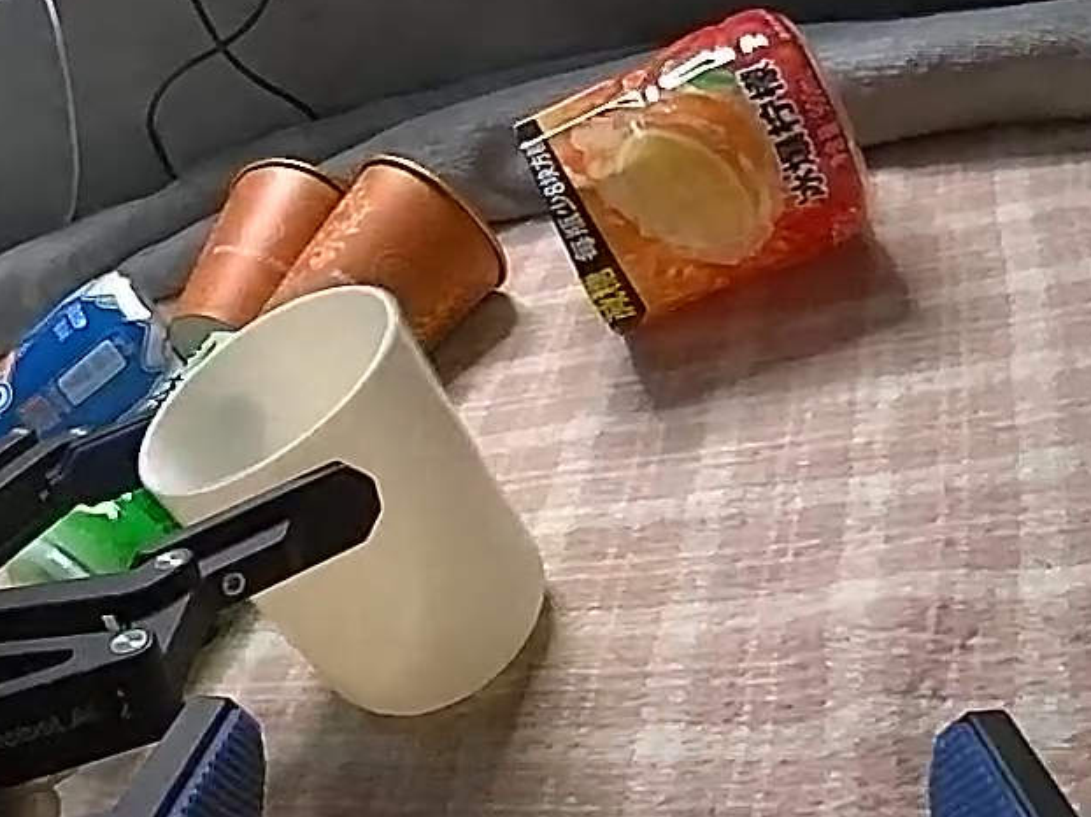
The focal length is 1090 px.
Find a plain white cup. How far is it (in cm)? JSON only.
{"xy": [428, 607], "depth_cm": 26.2}
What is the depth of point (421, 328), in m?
0.394
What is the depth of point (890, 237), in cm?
36.1
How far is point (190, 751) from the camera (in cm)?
11.0
